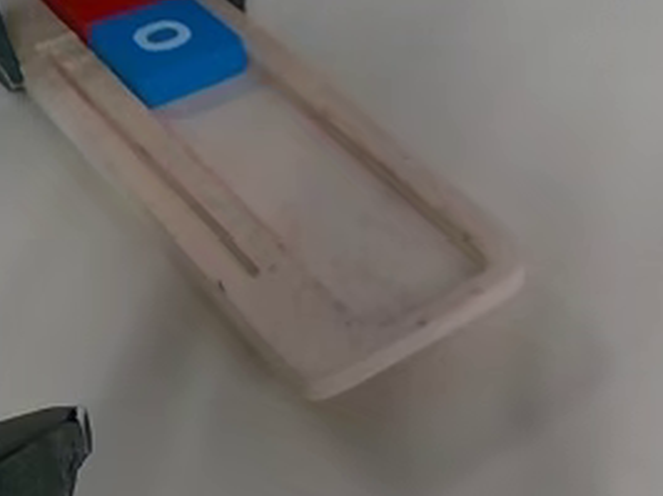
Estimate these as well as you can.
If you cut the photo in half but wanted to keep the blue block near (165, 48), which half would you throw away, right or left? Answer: Right
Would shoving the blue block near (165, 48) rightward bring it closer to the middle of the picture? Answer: Yes
